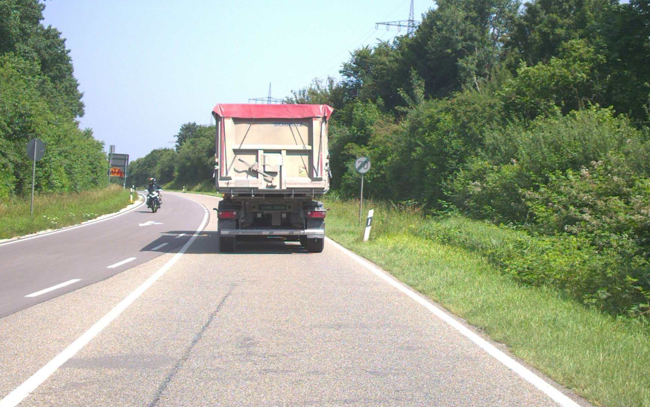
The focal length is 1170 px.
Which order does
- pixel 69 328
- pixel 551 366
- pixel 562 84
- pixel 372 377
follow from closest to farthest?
pixel 372 377 → pixel 551 366 → pixel 69 328 → pixel 562 84

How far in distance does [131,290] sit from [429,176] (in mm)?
32443

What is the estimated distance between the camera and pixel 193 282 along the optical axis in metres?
18.9

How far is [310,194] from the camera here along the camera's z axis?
2535cm

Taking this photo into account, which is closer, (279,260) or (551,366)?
(551,366)

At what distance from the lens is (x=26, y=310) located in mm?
14471

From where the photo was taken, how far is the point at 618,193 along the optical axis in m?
26.4

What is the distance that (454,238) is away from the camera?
25755 millimetres

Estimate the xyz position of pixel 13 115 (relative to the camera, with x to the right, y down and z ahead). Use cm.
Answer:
(-1428, -399, 5352)

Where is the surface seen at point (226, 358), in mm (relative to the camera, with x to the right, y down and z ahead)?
(-900, 1398, 10647)

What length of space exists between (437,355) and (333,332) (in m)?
1.86

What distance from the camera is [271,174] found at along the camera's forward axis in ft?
83.2

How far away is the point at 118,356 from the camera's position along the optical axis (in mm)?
10654

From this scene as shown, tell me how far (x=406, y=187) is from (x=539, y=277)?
39740 millimetres

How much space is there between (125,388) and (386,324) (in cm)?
485

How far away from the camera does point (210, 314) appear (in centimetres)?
1415

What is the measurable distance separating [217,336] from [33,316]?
2894mm

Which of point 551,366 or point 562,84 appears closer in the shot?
point 551,366

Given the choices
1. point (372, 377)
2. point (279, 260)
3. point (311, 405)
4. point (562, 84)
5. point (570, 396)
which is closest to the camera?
point (311, 405)

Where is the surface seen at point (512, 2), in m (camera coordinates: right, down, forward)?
(12.01, -12.80, 75.03)

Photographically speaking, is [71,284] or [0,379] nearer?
[0,379]

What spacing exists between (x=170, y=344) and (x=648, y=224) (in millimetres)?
13169

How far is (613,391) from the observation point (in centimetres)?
882
